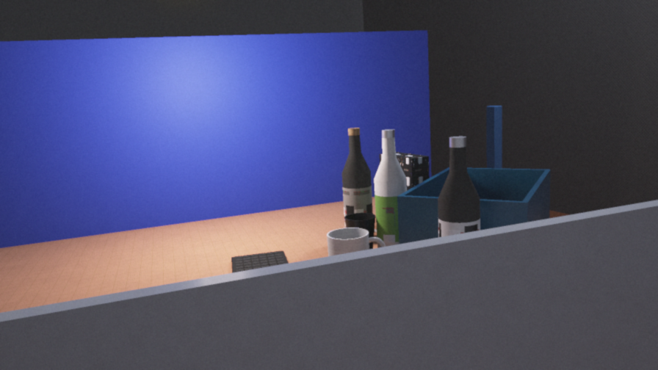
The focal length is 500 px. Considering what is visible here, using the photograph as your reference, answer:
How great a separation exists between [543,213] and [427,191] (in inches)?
10.46

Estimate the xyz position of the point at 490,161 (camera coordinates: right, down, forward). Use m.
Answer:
(0.838, -0.124, 2.562)

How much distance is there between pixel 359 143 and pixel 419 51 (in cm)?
72.3

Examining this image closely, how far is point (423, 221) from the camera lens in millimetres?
1035

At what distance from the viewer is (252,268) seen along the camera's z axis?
3.700ft

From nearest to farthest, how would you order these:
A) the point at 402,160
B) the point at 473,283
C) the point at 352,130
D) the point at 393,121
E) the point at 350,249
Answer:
1. the point at 473,283
2. the point at 350,249
3. the point at 352,130
4. the point at 402,160
5. the point at 393,121

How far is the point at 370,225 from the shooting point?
1.18m

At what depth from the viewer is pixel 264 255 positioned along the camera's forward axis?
3.958 feet

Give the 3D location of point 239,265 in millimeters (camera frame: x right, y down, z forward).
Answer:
(-208, 186, 1144)

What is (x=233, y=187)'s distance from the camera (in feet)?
5.52

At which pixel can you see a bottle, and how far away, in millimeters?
(356, 178), 1260 millimeters

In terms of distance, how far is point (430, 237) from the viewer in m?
1.03

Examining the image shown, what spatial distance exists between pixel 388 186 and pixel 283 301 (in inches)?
28.58

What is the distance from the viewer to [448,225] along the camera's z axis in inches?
35.56

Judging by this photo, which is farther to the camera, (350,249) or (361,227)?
(361,227)

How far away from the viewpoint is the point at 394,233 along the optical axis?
1.16m

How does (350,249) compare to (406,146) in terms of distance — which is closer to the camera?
(350,249)

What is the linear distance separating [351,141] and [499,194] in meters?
0.42
